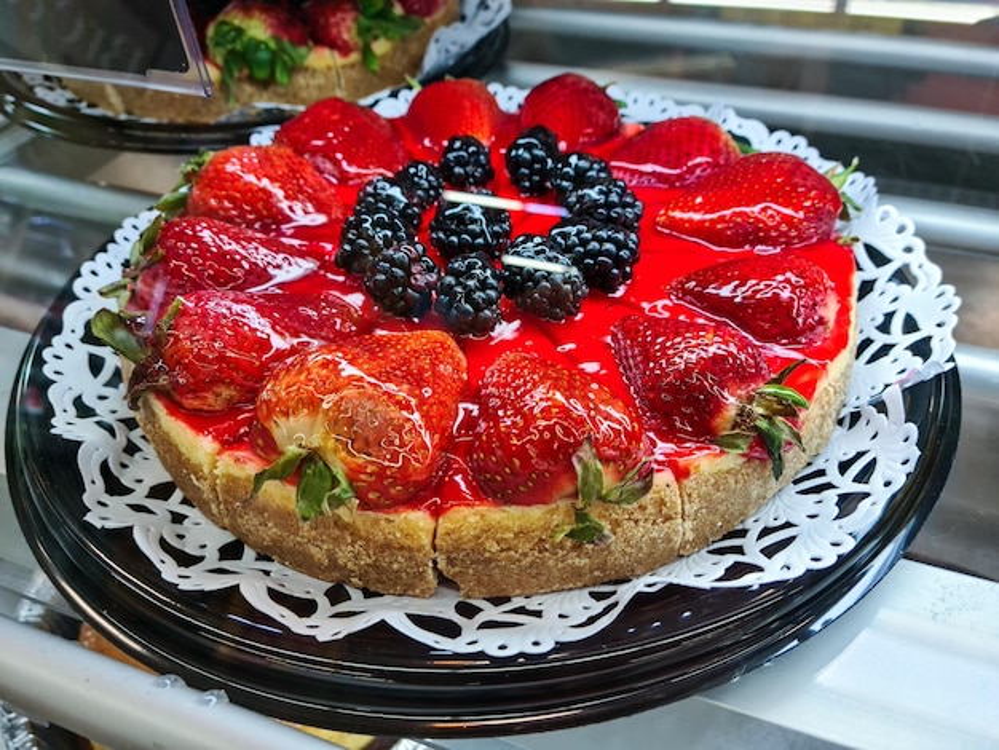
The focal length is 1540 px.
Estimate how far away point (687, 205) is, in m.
0.54
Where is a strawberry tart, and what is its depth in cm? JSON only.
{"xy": [489, 335], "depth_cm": 49.0}
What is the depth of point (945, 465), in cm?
46.4
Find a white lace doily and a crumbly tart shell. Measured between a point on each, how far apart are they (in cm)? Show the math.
White lace doily: pixel (548, 616), depth ~ 44.0 cm
Crumbly tart shell: pixel (481, 528), depth ~ 44.4 cm
Offset in the image plane ~ 3.1 cm
Depth offset = 44.4 - 44.0 = 0.4 cm
Straight-line distance = sqrt(offset in the image plane**2 + depth offset**2) = sqrt(3.1**2 + 0.4**2) = 3.1 cm
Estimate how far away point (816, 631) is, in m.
0.42
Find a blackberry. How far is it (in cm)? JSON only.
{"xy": [597, 251], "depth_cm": 49.8}
